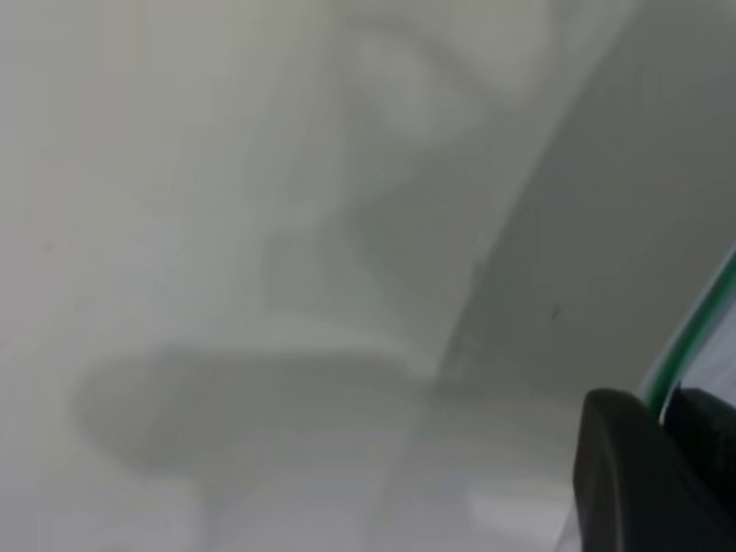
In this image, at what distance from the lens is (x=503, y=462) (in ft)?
0.709

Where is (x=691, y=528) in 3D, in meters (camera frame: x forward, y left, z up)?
(0.084, -0.037, -0.029)

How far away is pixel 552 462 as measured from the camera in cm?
21.9

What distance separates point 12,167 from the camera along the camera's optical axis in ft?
0.647

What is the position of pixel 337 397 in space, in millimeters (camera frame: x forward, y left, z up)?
(209, 11, -34)

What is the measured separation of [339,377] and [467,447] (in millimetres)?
45

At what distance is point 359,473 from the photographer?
211 mm

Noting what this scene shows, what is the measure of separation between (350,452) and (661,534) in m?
0.135

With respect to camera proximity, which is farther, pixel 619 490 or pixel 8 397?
pixel 8 397

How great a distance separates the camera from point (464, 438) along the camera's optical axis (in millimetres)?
214

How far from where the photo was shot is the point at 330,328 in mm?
211

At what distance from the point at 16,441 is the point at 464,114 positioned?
159 millimetres

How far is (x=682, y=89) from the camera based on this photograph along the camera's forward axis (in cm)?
22.9

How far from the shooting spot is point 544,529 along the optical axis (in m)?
0.219

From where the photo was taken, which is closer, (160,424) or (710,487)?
(710,487)

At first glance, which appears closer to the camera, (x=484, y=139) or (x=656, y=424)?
(x=656, y=424)

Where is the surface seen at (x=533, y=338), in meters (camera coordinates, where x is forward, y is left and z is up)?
(0.220, -0.049, -0.017)

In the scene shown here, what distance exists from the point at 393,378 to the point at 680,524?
131 millimetres

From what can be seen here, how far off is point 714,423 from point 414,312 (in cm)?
11.3

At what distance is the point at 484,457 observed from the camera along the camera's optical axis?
0.215 m

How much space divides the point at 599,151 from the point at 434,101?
0.182 ft
